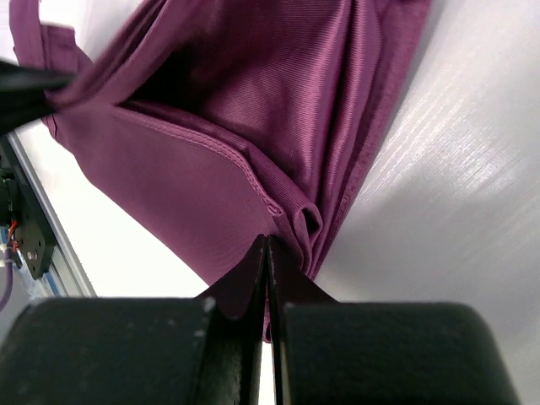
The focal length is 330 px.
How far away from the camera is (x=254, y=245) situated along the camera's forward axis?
0.131 m

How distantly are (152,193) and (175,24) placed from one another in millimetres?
95

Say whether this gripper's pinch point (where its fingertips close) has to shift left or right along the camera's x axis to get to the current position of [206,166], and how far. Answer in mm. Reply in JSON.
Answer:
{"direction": "left", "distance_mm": 29}

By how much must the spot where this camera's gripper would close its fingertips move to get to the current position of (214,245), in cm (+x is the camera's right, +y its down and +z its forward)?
(-2.6, 0.4, 1.7)

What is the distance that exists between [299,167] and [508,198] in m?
0.069

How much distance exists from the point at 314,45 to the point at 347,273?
88 millimetres

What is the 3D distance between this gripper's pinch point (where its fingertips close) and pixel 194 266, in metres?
0.054

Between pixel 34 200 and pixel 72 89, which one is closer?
pixel 72 89

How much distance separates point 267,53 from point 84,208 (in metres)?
0.225

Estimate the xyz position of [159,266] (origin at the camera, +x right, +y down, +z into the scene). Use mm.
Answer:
(-74, 42, 218)

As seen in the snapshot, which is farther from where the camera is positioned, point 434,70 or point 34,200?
point 34,200

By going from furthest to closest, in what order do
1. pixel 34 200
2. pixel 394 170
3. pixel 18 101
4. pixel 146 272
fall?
pixel 34 200, pixel 146 272, pixel 18 101, pixel 394 170

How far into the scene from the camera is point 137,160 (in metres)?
0.198

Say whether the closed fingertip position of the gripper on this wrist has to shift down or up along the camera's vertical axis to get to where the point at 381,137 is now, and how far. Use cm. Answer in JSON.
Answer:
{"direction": "up", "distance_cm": 4.1}

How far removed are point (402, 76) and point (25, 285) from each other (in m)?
0.467

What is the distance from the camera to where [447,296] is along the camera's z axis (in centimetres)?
11.0

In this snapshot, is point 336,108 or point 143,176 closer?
point 336,108

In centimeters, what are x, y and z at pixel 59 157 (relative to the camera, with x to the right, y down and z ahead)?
(-19.6, -4.1, 30.3)

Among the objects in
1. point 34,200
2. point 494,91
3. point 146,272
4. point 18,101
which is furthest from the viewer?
point 34,200

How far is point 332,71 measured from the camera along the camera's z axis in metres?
0.118

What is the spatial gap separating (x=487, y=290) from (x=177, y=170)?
0.146 metres

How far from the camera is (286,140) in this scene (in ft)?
0.440

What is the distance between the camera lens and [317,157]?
126mm

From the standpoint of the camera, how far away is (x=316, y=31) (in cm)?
11.9

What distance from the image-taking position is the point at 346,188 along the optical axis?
127mm

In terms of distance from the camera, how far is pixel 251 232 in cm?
15.0

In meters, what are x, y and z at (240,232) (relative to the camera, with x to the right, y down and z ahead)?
(-0.014, 0.014, 0.154)
